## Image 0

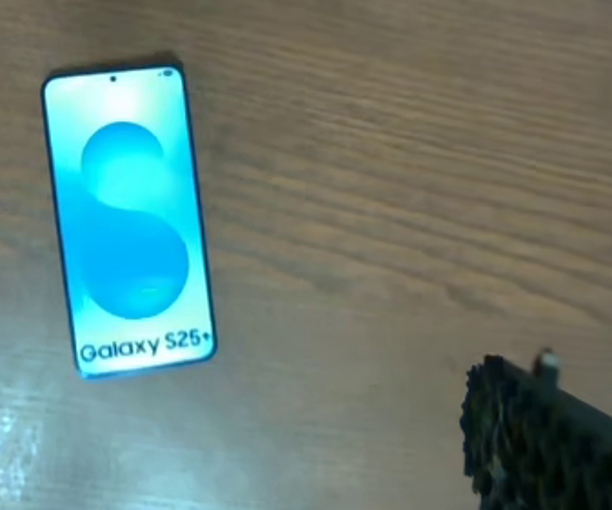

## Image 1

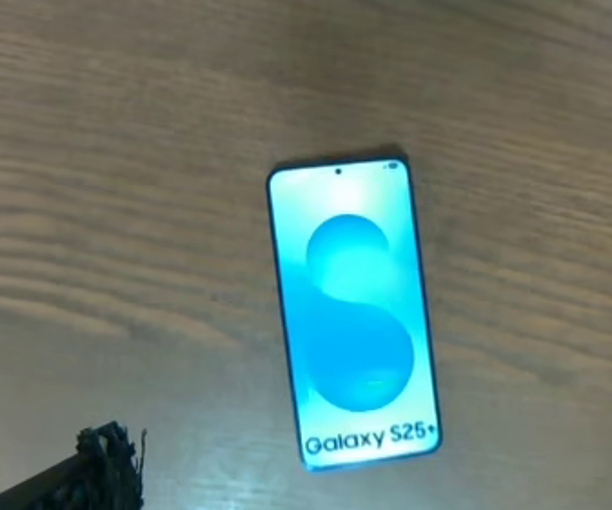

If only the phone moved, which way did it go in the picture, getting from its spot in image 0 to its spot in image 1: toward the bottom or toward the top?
Toward the bottom

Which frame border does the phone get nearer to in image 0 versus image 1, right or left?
Left

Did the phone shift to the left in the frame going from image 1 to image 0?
Yes

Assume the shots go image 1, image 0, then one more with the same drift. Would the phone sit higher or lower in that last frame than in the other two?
Higher

